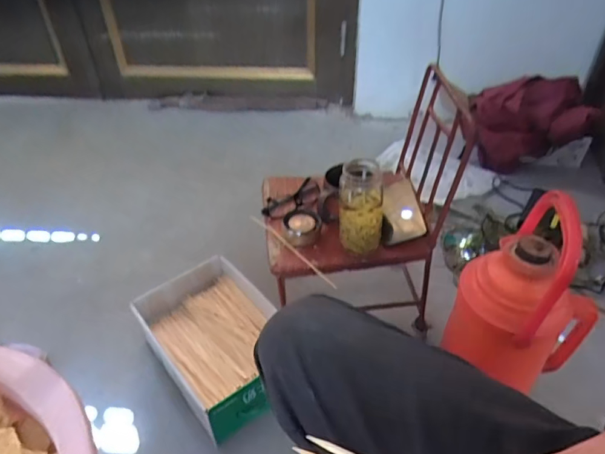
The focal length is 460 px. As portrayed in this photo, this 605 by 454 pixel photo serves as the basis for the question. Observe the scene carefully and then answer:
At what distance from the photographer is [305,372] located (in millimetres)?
401

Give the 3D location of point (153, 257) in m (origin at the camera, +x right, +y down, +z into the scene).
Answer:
(-0.341, 0.070, 1.053)

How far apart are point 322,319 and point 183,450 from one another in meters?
0.471

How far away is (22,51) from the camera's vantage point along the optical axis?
4.510ft

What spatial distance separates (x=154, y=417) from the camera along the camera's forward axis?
785 mm

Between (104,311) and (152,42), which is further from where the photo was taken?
(152,42)

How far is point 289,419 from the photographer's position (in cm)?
41.7

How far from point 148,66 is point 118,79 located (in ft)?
0.382

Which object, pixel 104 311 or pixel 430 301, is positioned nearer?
pixel 104 311

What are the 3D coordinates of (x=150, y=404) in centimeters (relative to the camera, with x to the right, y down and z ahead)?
(-26.5, 31.0, 80.2)

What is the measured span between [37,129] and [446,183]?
1196mm

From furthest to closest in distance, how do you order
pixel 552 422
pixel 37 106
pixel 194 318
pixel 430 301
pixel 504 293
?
1. pixel 37 106
2. pixel 430 301
3. pixel 194 318
4. pixel 504 293
5. pixel 552 422

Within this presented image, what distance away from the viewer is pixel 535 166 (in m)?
1.391

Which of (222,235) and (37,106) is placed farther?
(37,106)

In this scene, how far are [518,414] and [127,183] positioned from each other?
1163 mm

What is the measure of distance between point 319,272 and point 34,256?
2.411 feet

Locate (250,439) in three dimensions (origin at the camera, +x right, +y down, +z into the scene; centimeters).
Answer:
(-8.5, 34.4, 74.2)

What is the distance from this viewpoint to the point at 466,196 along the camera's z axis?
4.243ft

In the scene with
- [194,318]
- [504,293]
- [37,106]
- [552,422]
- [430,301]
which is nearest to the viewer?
[552,422]

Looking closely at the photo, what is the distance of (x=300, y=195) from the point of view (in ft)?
2.786

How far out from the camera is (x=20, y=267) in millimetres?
1040

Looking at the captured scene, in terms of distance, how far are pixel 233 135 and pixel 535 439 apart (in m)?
1.258

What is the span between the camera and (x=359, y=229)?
28.50 inches
